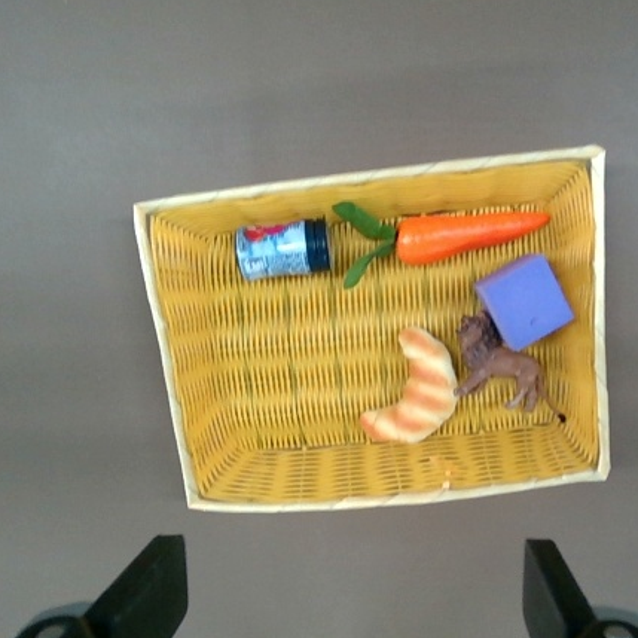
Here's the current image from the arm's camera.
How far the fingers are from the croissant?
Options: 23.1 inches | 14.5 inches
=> 14.5 inches
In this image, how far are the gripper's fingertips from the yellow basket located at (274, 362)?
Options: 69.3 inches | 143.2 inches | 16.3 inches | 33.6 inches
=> 16.3 inches
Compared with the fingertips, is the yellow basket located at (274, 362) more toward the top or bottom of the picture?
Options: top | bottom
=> top
